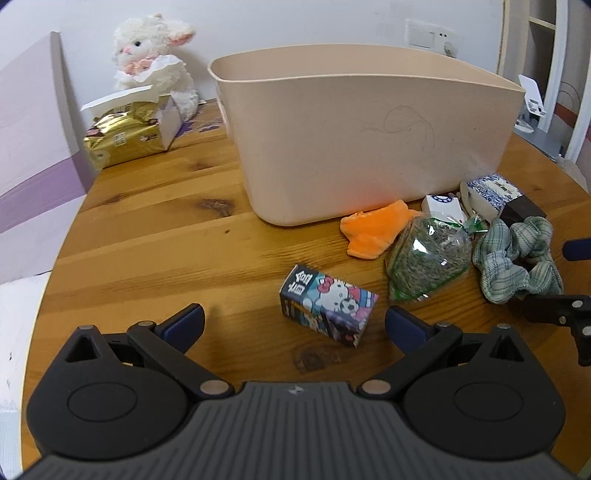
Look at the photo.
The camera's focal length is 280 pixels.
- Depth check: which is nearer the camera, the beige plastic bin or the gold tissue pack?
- the beige plastic bin
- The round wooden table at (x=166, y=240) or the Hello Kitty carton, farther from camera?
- the round wooden table
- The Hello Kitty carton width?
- 3.2 centimeters
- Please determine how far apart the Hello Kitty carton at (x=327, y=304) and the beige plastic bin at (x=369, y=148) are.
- 9.8 centimeters
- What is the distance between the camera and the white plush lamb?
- 33.4 centimeters
